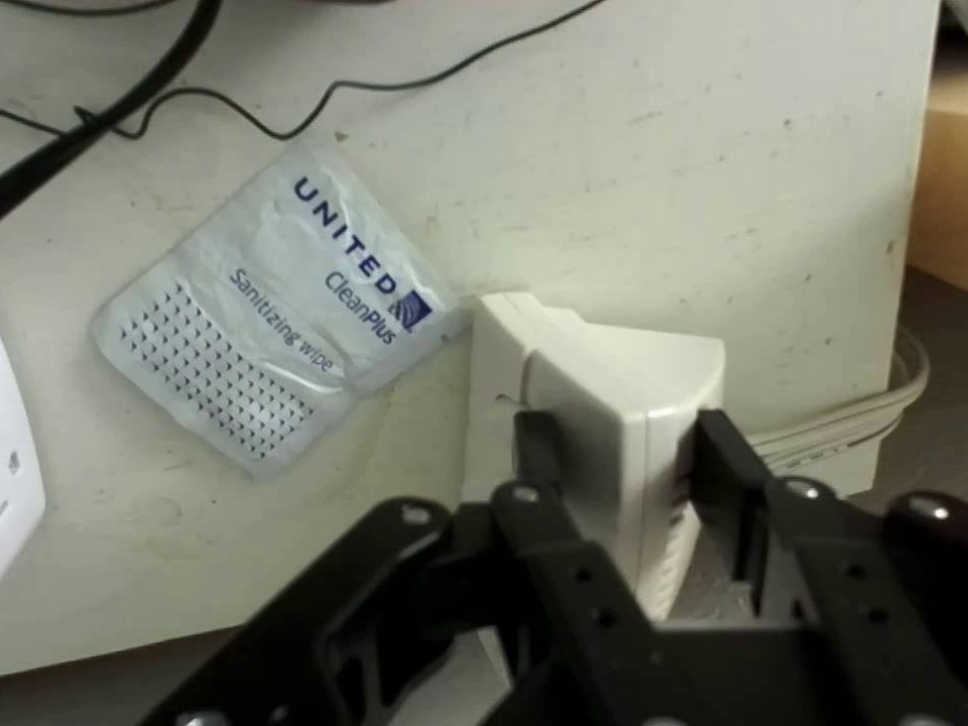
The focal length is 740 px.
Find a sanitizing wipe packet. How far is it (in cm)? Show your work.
Position in the image: (291, 306)
Edge pixels: (168, 409), (393, 223)
Apparent span = sqrt((393 - 168)^2 + (409 - 223)^2) = 292 px
Physical span ≈ 7.8 cm
Depth = focal length * physical span / apparent span = 740 * 7.8 / 292 = 19.8 cm
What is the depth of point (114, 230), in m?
0.181
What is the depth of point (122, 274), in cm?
18.6
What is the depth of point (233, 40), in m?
0.167
